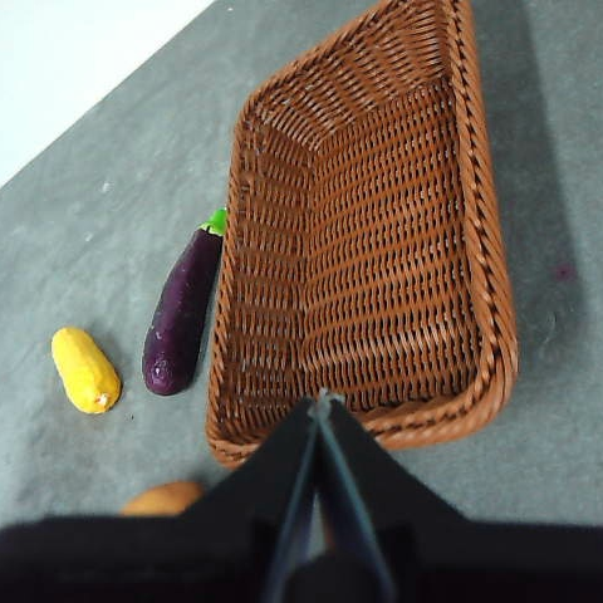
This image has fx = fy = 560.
Would the gripper have to move left or right to meet the tan potato seen at <168, 499>?

left

What's the lateral misalignment of the brown wicker basket seen at <363, 289> relative to the jaws? Answer in meters. Positive means right.

+0.025

How far ahead of your fingertips is the brown wicker basket seen at <363, 289>, counting only the way the gripper faces? Answer in meters.

0.221

Would the hand remain short of the tan potato seen at <168, 499> following a 0.098 m forward move along its axis? Reply YES or NO.

YES

Up or down, going by the wrist camera, to point the end effector at the tan potato seen at <168, 499>?

down

